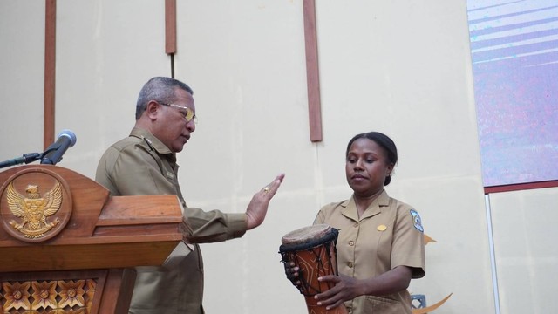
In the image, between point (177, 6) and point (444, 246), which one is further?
point (177, 6)

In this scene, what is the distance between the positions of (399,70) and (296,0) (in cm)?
97

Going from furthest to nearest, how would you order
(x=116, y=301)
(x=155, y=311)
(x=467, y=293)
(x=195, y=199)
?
1. (x=195, y=199)
2. (x=467, y=293)
3. (x=155, y=311)
4. (x=116, y=301)

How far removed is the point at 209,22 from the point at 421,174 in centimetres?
202

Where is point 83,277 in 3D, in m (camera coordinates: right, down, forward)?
(-0.46, 0.29, 1.63)

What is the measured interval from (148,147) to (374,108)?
7.80 feet

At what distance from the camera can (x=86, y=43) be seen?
18.3ft

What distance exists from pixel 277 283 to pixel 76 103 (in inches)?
87.3

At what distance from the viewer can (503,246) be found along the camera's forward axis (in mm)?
4180

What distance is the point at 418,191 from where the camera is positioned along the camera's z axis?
438cm

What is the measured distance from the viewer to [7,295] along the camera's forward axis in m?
1.63

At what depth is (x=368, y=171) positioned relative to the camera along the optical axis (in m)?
2.75

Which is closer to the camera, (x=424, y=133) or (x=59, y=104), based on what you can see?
(x=424, y=133)

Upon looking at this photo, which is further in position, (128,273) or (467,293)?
(467,293)

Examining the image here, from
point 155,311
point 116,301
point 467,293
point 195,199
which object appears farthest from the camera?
point 195,199

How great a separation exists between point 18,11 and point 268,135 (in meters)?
2.60

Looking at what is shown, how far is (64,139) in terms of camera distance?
2.13 meters

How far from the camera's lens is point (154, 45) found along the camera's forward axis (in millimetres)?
5387

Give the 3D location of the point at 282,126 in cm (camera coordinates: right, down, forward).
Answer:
(2, -21, 488)

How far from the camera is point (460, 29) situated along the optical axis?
4.49 m

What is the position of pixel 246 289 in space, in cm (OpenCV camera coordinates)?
(-23, 92, 479)

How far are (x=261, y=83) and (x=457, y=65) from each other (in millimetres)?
1388

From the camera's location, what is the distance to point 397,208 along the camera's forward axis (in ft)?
8.84
